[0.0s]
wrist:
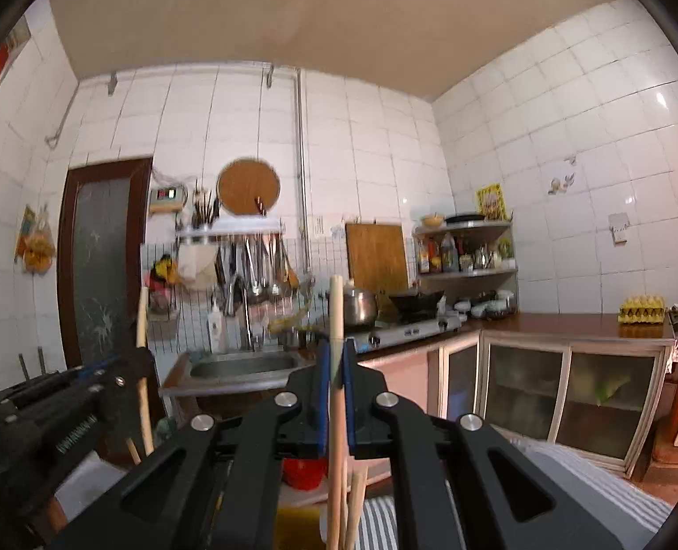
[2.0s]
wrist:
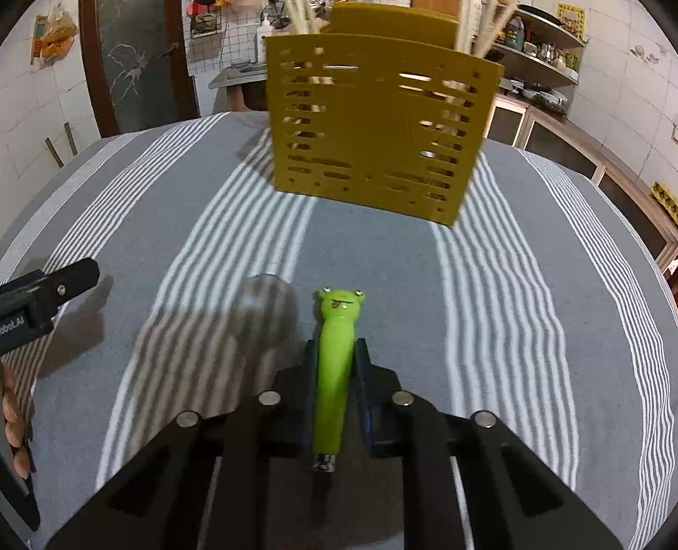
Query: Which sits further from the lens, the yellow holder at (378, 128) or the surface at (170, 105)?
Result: The surface at (170, 105)
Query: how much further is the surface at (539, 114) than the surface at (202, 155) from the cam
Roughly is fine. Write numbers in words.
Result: Seventy centimetres
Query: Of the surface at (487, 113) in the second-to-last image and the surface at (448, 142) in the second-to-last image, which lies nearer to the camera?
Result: The surface at (487, 113) in the second-to-last image
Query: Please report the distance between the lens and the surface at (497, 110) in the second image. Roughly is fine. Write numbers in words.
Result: One hundred one centimetres
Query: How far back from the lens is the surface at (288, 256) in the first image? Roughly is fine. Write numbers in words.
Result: One hundred fifty-two centimetres
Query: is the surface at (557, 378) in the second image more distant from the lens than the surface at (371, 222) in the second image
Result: No
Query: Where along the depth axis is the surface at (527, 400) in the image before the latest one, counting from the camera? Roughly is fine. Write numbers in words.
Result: One hundred five centimetres
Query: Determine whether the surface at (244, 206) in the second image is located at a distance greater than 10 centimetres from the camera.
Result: Yes
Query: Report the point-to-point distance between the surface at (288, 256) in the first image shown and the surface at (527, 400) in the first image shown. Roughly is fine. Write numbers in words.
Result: One hundred fifty-five centimetres
